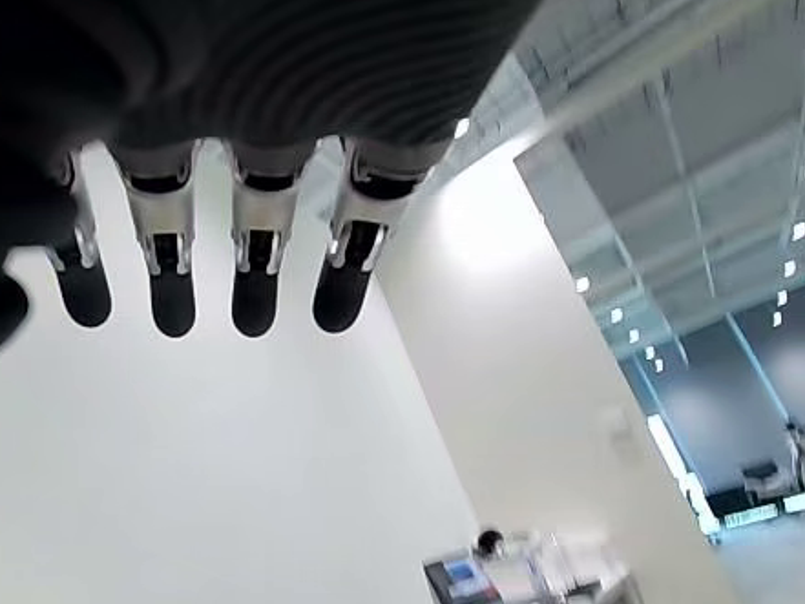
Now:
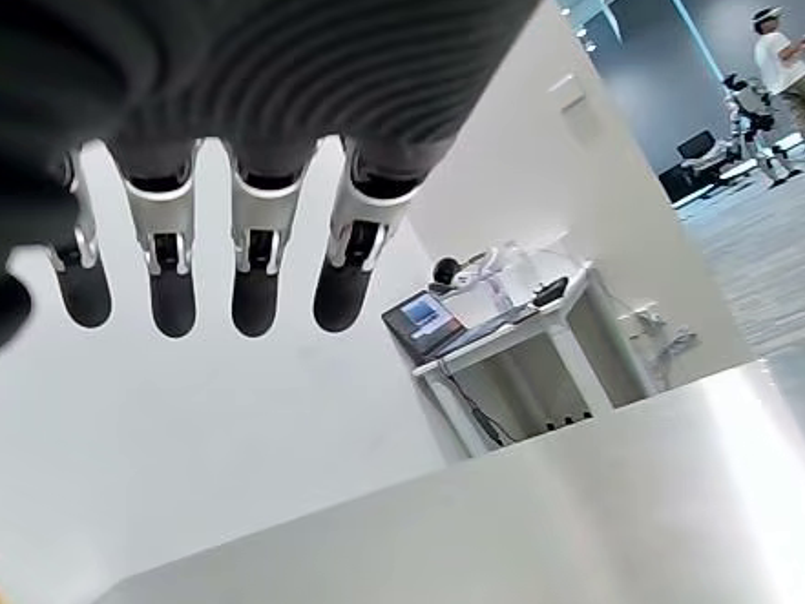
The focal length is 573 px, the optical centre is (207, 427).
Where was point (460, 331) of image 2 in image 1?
[496, 600]
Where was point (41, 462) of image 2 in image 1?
out of view
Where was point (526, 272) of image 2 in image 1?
[563, 565]
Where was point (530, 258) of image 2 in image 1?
[568, 553]
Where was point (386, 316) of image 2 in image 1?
[428, 568]
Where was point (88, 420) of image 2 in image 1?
[158, 601]
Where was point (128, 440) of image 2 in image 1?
out of view
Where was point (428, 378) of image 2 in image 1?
out of view
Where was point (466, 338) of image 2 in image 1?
out of view
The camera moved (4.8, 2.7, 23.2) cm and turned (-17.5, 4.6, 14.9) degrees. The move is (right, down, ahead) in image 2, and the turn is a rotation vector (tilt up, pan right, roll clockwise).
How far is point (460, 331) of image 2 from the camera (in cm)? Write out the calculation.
Match in image 1: (496, 600)
Lens distortion: small
Corrected for the turn = (496, 600) rotated by (17.5, -4.6, -14.9) degrees = (445, 350)
Disparity in y = 350 - 331 = 19 px
Pixels from centre = 350 - 427 = -77 px
Depth = (focal length * move down - pixels from centre * move ahead) / disparity = (573 * 2.7 - (-77) * 23.2) / 19 = (1547.1 - (-1786.4)) / 19 = 3333.5 / 19 = 175.4 cm
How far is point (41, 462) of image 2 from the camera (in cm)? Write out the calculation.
Match in image 1: out of view, so can't triangulate
Depth by eye: about 82.7 cm
